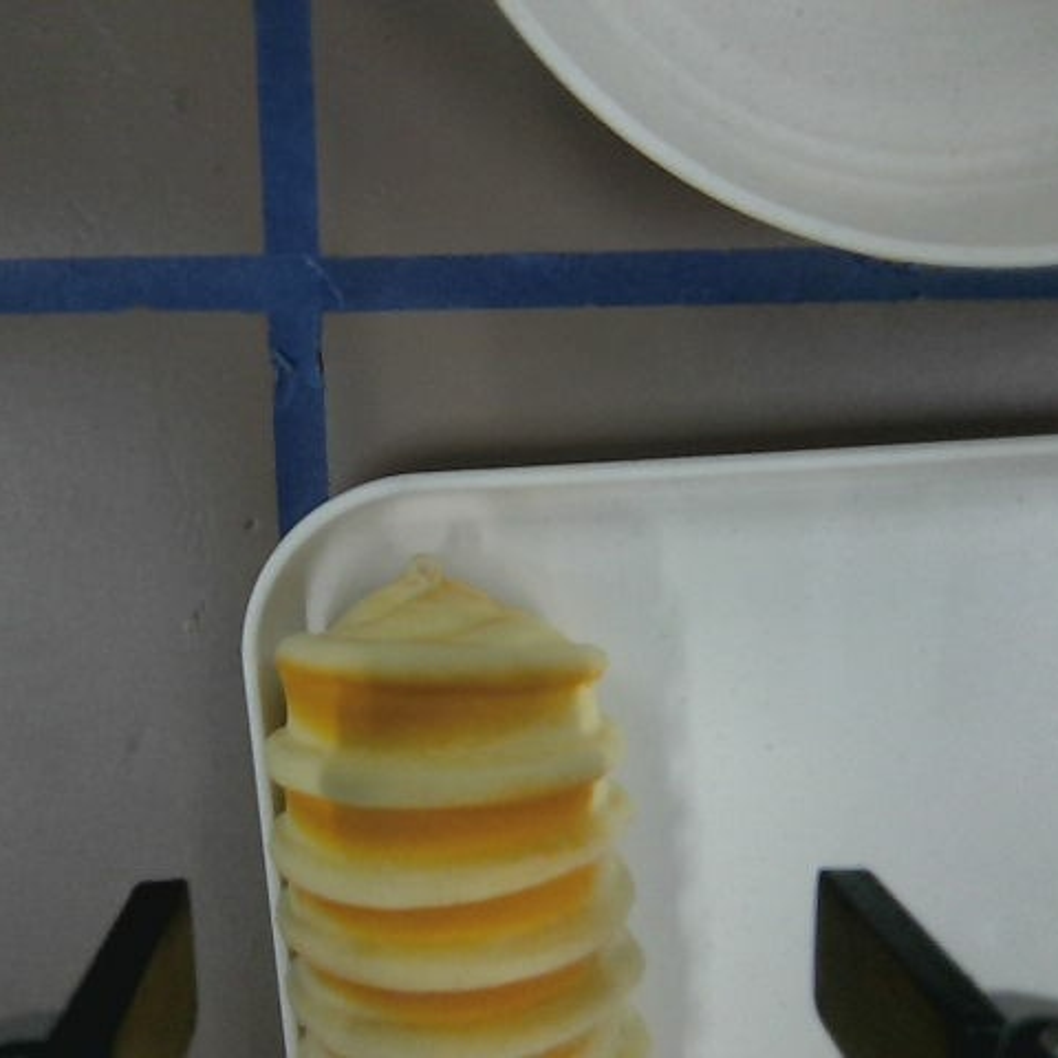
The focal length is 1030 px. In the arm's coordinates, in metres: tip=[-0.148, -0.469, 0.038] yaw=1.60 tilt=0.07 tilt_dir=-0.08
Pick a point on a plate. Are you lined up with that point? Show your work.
Plate: at (909, 131)
Spot straight below the gripper: (493, 876)
Gap right in the image: about 0.076 m
Gap up in the image: about 0.120 m
Image right, in the arm's axes = (cos(yaw), sin(yaw)) = (cos(1.60), sin(1.60)) = (-0.029, 1.000)
Image up, in the arm's axes = (-sin(yaw), cos(yaw)) = (-1.000, -0.029)
Move = gap right * image right + gap up * image up = 0.076 * (-0.029, 1.000) + 0.120 * (-1.000, -0.029) = (-0.122, 0.073) m
New position = tip + move = (-0.148, -0.469) + (-0.122, 0.073) = (-0.270, -0.396) m
Distance to move = sqrt((-0.122)^2 + 0.073^2) = 0.142 m
Lined up (within 0.02 m)? 0.142 >= 0.02, so no
